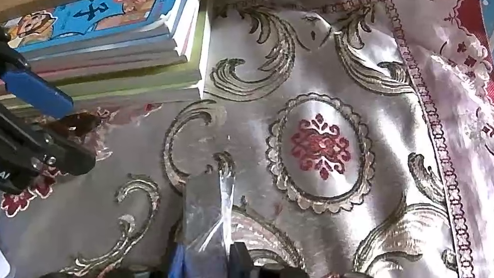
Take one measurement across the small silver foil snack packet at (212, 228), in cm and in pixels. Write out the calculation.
Real span ≈ 2.0 cm
Edges: (182, 227), (230, 230)
Span in the image = √((230 − 182)² + (230 − 227)²) = 48 px
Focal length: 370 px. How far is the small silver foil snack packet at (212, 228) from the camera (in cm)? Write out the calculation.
Distance = focal length × real span / span in the image = 370 × 2.0 / 48 = 15.4 cm
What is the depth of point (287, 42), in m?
0.259
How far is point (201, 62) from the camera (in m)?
0.243
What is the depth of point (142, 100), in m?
0.256
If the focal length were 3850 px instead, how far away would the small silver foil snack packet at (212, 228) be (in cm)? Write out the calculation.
Distance = focal length × real span / span in the image = 3850 × 2.0 / 48 = 160.4 cm
